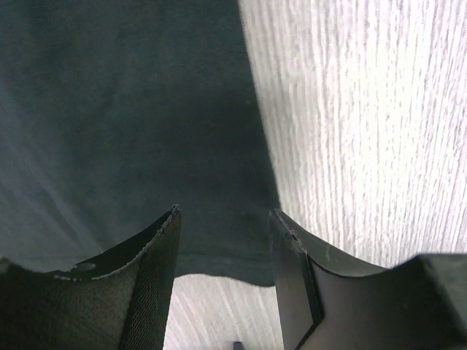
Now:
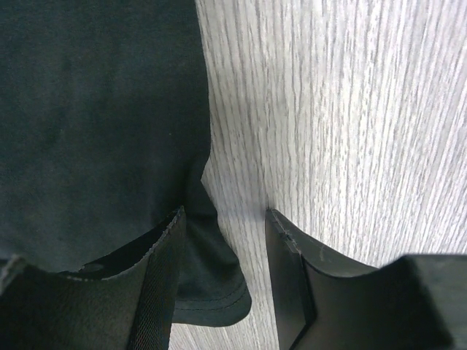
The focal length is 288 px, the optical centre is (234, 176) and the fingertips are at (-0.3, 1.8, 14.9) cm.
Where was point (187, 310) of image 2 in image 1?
[230, 266]
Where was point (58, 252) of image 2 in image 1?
[112, 211]
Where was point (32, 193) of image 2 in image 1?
[92, 154]
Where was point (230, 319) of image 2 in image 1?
[267, 281]
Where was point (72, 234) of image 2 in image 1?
[124, 193]
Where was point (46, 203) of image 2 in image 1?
[103, 162]
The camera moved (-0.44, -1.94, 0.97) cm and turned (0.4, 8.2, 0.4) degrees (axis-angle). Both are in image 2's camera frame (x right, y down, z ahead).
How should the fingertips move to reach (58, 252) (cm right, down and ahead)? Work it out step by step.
Match in image 1: (112, 211)
Lens distortion: small
With the camera's turn undone = (112, 211) rotated by (-0.4, -8.2, -0.4) degrees = (60, 217)
Parallax in y = 217 − 252 = -35 px
Pixels from centre = 217 − 176 = 41 px
Depth = (focal length × move down − pixels from centre × move ahead) ÷ parallax = (288 × (-1.94) − 41 × 0.97) ÷ (-35) = (-558.72 − 39.77) ÷ (-35) = -598.49 ÷ (-35) = 17.1 cm
Right of the camera ≈ -10.6 cm
Down from the camera ≈ 4.6 cm
From the fingertips = (right, down, depth) − fingertips = (-10.6, 4.6, 17.1) − (-0.3, 1.8, 14.9) = (-10.3, 2.8, 2.2) cm
If I closed now, would that point be between the fingertips? no
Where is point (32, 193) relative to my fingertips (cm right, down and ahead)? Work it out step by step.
Match in image 1: (92, 154)
Lens distortion: small
With the camera's turn undone = (92, 154) rotated by (-0.4, -8.2, -0.4) degrees = (36, 155)
Parallax in y = 155 − 193 = -38 px
Pixels from centre = 155 − 176 = -21 px
Depth = (focal length × move down − pixels from centre × move ahead) ÷ parallax = (288 × (-1.94) − (-21) × 0.97) ÷ (-38) = (-558.72 − (-20.37)) ÷ (-38) = -538.35 ÷ (-38) = 14.2 cm
Right of the camera ≈ -10.1 cm
Down from the camera ≈ 0.9 cm
From the fingertips = (right, down, depth) − fingertips = (-10.1, 0.9, 14.2) − (-0.3, 1.8, 14.9) = (-9.8, -0.9, -0.7) cm
If I closed now, would that point be between the fingertips? no
